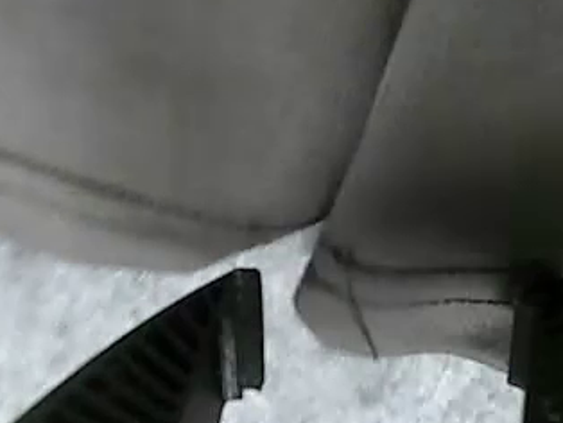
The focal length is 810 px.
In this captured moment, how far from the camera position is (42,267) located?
14.8 centimetres

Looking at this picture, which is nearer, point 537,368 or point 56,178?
point 537,368

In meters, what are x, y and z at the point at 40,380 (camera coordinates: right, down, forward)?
(-0.045, 0.032, 0.157)

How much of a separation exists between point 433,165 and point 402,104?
1.0 cm

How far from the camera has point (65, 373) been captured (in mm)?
155

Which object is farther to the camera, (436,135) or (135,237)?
(135,237)

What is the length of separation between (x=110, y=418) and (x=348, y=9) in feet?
0.208

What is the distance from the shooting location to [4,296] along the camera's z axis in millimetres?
152

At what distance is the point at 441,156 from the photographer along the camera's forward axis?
0.119m

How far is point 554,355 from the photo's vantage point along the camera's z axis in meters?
0.104

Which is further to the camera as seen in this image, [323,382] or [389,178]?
[323,382]

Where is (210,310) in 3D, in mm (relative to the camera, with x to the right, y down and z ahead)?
(-10, 14, 119)

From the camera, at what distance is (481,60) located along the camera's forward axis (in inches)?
4.43

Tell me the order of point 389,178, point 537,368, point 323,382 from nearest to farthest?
point 537,368 < point 389,178 < point 323,382

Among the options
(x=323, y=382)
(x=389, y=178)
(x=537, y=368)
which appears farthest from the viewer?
(x=323, y=382)

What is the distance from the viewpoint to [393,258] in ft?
0.421

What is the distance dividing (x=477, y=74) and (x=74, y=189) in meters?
0.069

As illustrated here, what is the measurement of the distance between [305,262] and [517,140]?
40mm

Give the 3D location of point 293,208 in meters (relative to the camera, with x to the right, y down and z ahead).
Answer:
(0.002, 0.000, 0.133)

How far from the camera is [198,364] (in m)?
0.110

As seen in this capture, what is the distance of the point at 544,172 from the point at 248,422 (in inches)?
2.77

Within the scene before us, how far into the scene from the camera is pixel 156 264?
14.3cm

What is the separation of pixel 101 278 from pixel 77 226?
0.036 feet
